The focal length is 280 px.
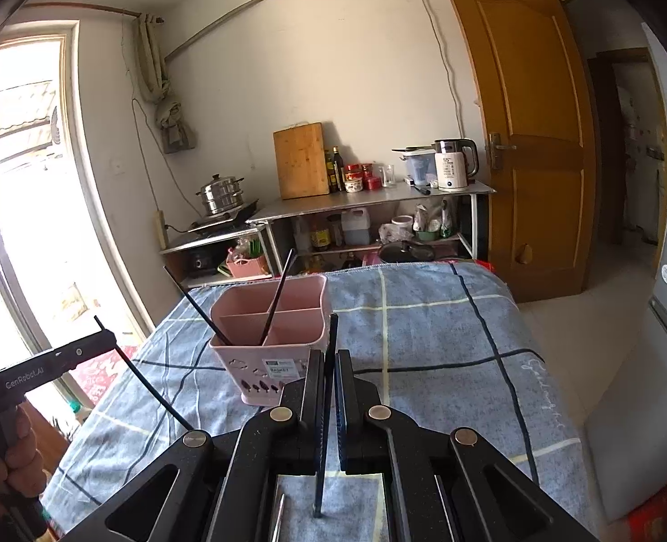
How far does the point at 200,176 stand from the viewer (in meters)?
1.712

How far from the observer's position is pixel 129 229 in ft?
4.061

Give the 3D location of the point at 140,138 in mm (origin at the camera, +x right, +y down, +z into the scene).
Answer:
(-1162, -836, 1249)

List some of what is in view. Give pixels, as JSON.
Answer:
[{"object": "pink divided caddy", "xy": [269, 342]}]

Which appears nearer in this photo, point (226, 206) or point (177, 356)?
point (177, 356)

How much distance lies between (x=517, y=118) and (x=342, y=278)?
4.022 ft

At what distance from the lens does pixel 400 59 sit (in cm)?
123.9

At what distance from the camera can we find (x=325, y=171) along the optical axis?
154.5cm

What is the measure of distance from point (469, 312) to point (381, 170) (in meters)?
1.199

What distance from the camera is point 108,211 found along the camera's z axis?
1093 mm

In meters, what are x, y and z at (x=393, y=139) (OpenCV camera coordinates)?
(0.350, -0.773, 1.475)

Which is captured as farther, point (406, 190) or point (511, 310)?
point (406, 190)

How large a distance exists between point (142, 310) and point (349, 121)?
1650 millimetres

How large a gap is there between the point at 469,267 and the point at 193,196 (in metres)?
1.843

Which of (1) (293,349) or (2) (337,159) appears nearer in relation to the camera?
(1) (293,349)

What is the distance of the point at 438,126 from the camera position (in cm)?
139.0

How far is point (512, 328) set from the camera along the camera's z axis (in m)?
0.363

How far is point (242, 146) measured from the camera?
5.283ft
